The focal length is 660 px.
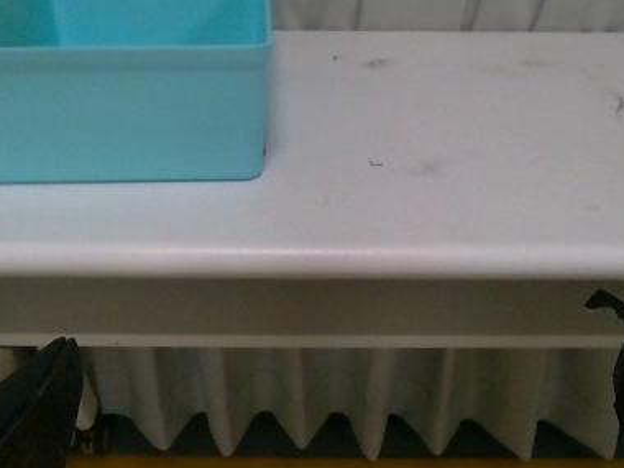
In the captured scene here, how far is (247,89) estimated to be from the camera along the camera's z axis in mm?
425

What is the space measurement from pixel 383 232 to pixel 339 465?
0.617m

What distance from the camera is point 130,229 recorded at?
42.5 centimetres

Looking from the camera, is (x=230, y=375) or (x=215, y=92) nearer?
(x=215, y=92)

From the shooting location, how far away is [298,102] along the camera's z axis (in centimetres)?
60.1

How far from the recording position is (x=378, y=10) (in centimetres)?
71.8

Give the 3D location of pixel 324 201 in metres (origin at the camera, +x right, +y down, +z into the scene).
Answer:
(0.008, -0.023, 0.460)

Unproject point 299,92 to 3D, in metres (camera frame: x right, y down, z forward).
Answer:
(-0.012, -0.136, 0.627)

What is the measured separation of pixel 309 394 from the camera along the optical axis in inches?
37.54

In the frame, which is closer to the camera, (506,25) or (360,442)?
(506,25)

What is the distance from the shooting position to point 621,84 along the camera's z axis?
656 millimetres

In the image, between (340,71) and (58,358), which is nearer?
(58,358)

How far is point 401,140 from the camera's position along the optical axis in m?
0.542

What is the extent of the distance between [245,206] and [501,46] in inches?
17.48

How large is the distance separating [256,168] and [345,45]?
340mm

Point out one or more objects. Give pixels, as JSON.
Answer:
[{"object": "bin", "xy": [104, 73]}]

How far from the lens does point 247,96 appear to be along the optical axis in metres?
0.428
